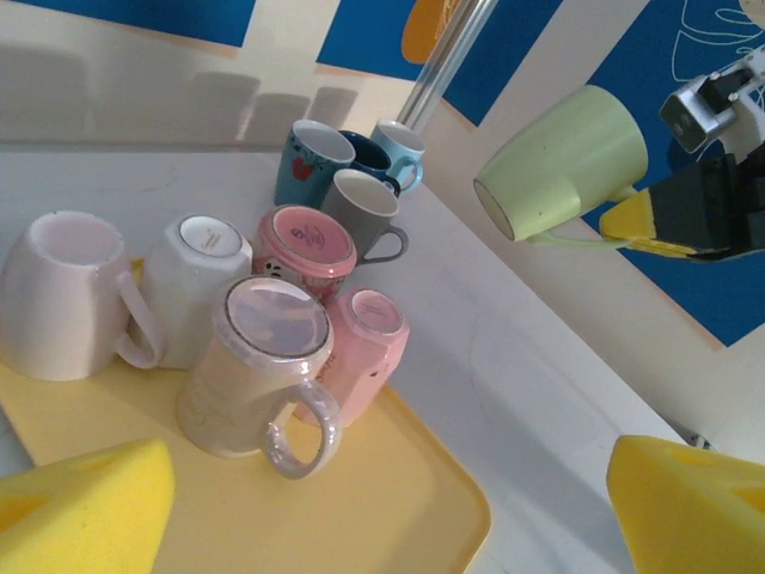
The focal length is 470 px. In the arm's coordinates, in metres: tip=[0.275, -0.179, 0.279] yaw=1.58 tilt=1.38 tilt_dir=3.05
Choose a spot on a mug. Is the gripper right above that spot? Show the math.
Mug: pixel (562, 162)
Where the gripper would land: below the picture
Offset right in the picture ≈ 0.127 m
Offset up in the picture ≈ 0.254 m
Picture right, in the arm's axes = (cos(yaw), sin(yaw)) = (cos(1.58), sin(1.58)) = (-0.009, 1.000)
Picture up, in the arm's axes = (-sin(yaw), cos(yaw)) = (-1.000, -0.009)
Move = offset right * picture right + offset up * picture up = 0.127 * (-0.009, 1.000) + 0.254 * (-1.000, -0.009) = (-0.255, 0.125) m
New position = tip + move = (0.275, -0.179) + (-0.255, 0.125) = (0.020, -0.054) m
Length of the move = sqrt((-0.255)^2 + 0.125^2) = 0.284 m
Lined up (within 0.02 m)? 0.284 >= 0.02, so no
